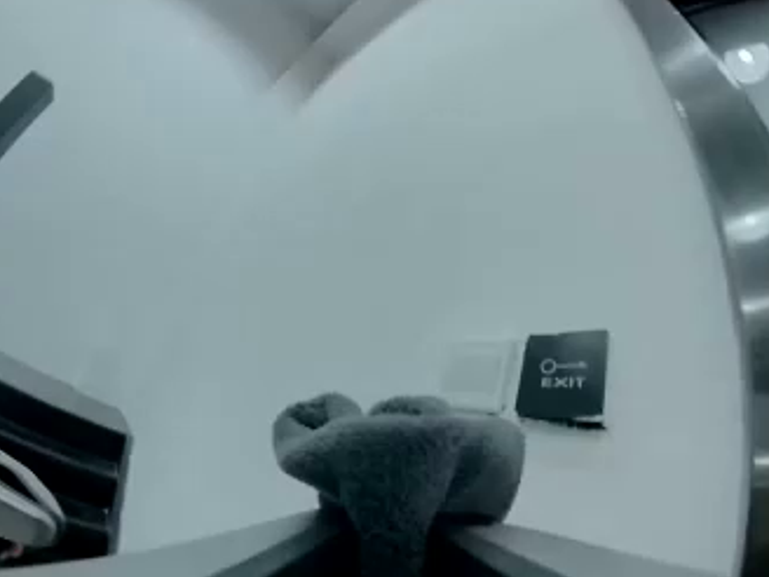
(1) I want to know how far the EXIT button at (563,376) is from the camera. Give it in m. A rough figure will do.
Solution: It's about 0.30 m away.
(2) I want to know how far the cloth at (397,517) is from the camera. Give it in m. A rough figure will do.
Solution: It's about 0.09 m away.
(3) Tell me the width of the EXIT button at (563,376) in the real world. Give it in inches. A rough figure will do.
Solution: My estimate is 3 in.
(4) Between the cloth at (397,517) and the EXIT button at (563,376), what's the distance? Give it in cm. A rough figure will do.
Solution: It comes to 26 cm.
